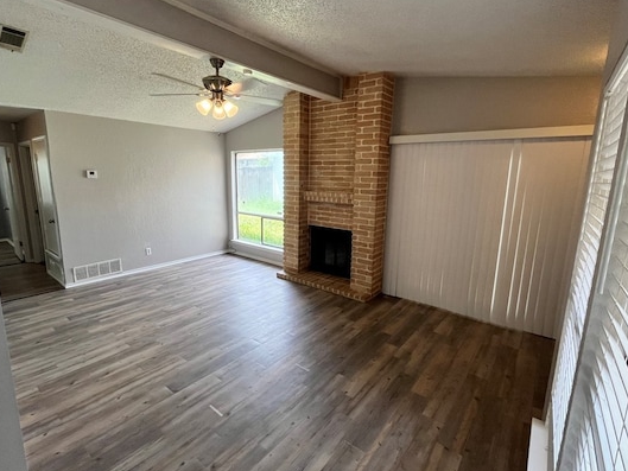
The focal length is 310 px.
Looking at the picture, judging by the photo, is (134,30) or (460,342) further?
(460,342)

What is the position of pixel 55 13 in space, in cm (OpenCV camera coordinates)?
(-186, -160, 217)

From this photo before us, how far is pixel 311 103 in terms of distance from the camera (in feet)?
14.2

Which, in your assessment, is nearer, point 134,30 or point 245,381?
point 134,30

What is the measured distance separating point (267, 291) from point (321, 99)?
269 centimetres

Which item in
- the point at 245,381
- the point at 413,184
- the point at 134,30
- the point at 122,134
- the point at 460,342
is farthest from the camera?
the point at 122,134

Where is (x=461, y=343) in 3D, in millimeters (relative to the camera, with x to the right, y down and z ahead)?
(1405, 1028, 3053)

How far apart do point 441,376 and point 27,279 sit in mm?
5618

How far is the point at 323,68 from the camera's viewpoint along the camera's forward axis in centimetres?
343

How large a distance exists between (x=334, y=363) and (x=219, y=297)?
1.95 m

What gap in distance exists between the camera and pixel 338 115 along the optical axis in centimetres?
410

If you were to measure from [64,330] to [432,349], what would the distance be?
360cm

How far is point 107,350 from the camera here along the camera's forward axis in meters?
2.76

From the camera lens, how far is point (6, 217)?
674 centimetres

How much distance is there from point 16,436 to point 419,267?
3676mm

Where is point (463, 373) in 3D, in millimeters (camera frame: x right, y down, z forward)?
(1215, 1117, 2603)

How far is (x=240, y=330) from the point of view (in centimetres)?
318

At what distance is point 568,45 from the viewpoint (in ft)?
7.25

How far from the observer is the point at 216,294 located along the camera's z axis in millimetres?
4089

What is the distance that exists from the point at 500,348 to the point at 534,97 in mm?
2392

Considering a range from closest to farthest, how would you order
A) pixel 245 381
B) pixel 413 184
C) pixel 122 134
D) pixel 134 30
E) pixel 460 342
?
pixel 134 30
pixel 245 381
pixel 460 342
pixel 413 184
pixel 122 134

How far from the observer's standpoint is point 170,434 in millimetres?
1925

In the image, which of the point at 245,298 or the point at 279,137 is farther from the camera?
the point at 279,137
